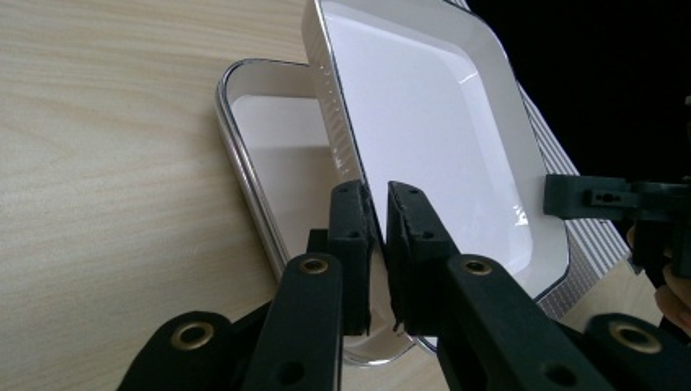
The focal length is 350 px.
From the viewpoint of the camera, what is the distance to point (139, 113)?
0.154 metres

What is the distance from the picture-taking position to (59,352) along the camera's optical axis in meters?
0.102

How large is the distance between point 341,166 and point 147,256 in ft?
0.257

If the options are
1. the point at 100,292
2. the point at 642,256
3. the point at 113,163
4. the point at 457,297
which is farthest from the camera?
the point at 642,256

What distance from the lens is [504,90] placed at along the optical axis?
0.707 ft

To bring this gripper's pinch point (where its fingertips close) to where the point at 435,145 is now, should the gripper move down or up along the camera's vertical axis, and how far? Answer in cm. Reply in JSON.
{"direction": "up", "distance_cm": 3.2}

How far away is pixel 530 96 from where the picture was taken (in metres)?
0.559

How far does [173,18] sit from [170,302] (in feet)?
0.508

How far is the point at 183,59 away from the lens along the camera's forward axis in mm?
184

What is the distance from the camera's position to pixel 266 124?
7.41 inches

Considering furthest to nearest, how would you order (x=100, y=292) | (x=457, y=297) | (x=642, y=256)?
(x=642, y=256)
(x=100, y=292)
(x=457, y=297)

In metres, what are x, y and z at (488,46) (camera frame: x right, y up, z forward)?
(0.090, 0.092, 0.218)

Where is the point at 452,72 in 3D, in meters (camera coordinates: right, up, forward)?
(0.063, 0.072, 0.206)

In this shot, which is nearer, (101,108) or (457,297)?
(457,297)

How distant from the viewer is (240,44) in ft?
0.706

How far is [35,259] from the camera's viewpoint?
0.109 meters

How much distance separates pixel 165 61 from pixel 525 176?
0.679ft

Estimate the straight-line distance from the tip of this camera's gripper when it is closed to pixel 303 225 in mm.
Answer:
67

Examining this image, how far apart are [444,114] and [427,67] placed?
29mm

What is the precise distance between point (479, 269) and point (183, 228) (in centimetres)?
11.6

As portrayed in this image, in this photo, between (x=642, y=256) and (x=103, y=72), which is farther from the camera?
(x=642, y=256)

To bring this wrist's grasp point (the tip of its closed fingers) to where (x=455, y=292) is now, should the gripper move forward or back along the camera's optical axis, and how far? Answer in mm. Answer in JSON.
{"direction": "back", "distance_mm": 48}

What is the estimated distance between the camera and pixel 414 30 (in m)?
0.195

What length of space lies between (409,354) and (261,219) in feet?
0.334

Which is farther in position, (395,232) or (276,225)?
(276,225)

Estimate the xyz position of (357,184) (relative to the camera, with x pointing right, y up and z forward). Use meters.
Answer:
(0.004, 0.003, 0.102)

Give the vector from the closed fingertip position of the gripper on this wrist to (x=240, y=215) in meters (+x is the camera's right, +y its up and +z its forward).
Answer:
(-0.057, -0.003, 0.046)
